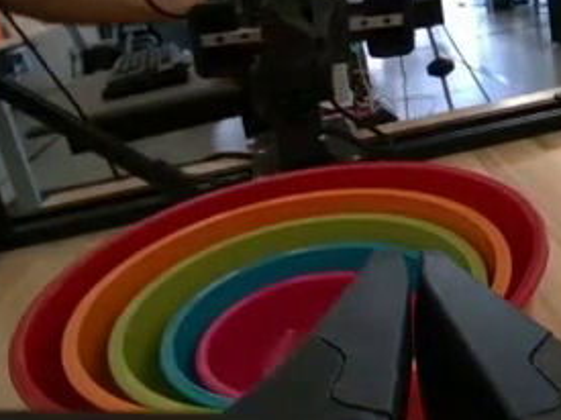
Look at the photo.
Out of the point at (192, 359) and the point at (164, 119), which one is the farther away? the point at (164, 119)
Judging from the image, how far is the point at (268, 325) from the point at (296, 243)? 5.8 centimeters
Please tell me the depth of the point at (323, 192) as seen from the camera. 42.8 centimeters
